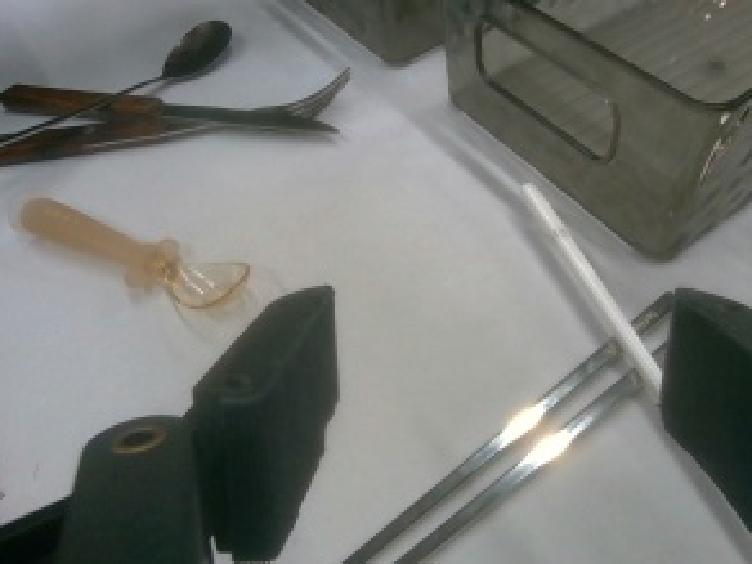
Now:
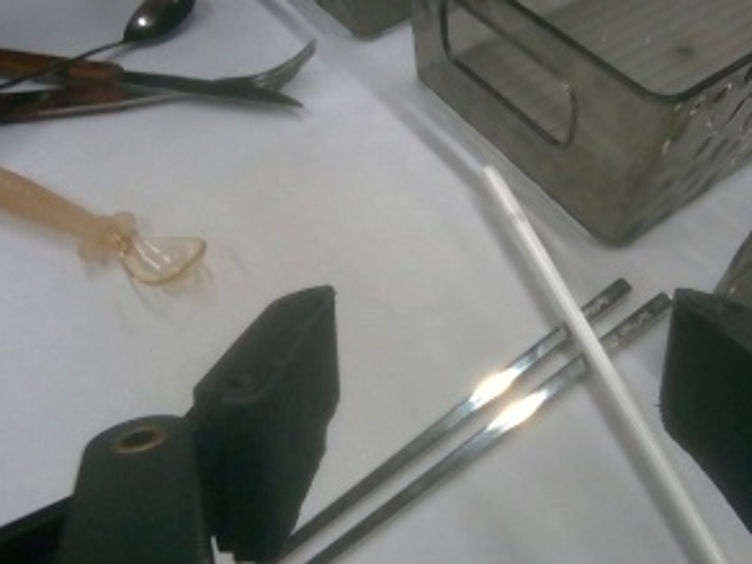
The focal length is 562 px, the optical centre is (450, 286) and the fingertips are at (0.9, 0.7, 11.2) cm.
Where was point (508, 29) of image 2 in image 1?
[546, 47]
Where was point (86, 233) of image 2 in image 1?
[131, 260]
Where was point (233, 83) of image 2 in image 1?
[269, 112]
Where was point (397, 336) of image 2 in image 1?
[442, 354]
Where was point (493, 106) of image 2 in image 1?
[529, 125]
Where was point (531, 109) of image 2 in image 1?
[567, 126]
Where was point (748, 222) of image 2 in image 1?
out of view
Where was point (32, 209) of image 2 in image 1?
[79, 239]
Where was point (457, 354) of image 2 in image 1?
[501, 371]
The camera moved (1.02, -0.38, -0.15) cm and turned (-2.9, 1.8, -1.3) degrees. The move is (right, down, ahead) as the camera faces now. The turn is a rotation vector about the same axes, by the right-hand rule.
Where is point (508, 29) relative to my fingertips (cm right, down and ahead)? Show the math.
Match in image 1: (546, 47)
Lens distortion: small
With the camera's turn undone = (546, 47) rotated by (2.9, -1.8, 1.3) degrees = (536, 16)
Parallax in x = 536 - 508 = 28 px
Pixels from centre = 536 - 450 = 86 px
Depth = (focal length · move right - pixels from centre · move ahead) / parallax = (562 · 1.02 - 86 · (-0.15)) / 28 = (573.24 - (-12.9)) / 28 = 586.14 / 28 = 20.9 cm
Right of the camera = (x - centre x) · depth / focal length = (508 - 450) · 20.9 / 562 = 2.2 cm
Down from the camera = (y - centre y) · depth / focal length = (29 - 286) · 20.9 / 562 = -9.6 cm
From the fingertips = (right, down, depth) - fingertips = (2.2, -9.6, 20.9) - (0.9, 0.7, 11.2) = (1.3, -10.3, 9.7) cm
Between the fingers? no
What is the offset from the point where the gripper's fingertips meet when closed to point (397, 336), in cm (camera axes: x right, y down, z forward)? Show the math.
Match in image 1: (442, 354)
Lens distortion: small
With the camera's turn undone = (442, 354) rotated by (2.9, -1.8, 1.3) degrees = (423, 325)
Parallax in x = 423 - 397 = 26 px
Pixels from centre = 423 - 450 = -27 px
Depth = (focal length · move right - pixels from centre · move ahead) / parallax = (562 · 1.02 - (-27) · (-0.15)) / 26 = (573.24 - 4.05) / 26 = 569.19 / 26 = 21.9 cm
Right of the camera = (x - centre x) · depth / focal length = (397 - 450) · 21.9 / 562 = -2.1 cm
Down from the camera = (y - centre y) · depth / focal length = (336 - 286) · 21.9 / 562 = 1.9 cm
From the fingertips = (right, down, depth) - fingertips = (-2.1, 1.9, 21.9) - (0.9, 0.7, 11.2) = (-3.0, 1.2, 10.7) cm
Between the fingers? no
